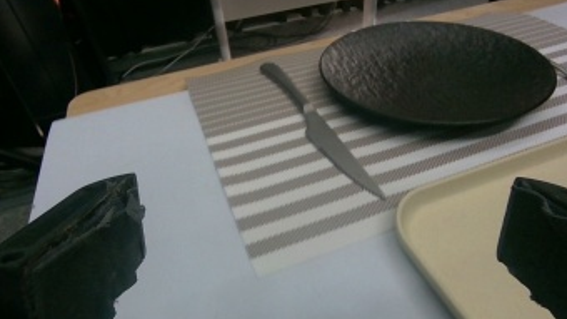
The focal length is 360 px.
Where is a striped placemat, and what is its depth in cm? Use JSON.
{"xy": [306, 212], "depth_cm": 24.4}
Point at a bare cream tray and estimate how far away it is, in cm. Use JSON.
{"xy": [452, 212], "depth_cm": 23.1}
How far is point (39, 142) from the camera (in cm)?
120.3
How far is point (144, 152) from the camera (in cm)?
30.7
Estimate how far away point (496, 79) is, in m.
0.335
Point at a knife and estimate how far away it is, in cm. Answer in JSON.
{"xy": [322, 137], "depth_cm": 30.2}
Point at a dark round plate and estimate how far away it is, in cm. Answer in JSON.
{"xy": [422, 72], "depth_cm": 35.9}
